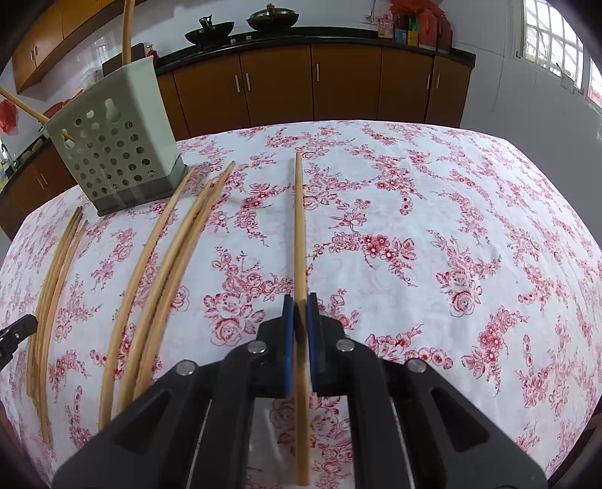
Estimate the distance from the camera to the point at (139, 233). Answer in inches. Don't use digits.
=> Seven inches
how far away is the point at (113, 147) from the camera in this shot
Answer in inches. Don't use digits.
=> Six inches
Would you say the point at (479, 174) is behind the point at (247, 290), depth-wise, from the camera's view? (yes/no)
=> Yes
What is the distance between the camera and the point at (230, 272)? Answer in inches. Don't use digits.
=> Six inches
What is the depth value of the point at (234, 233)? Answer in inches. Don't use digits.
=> Seven inches
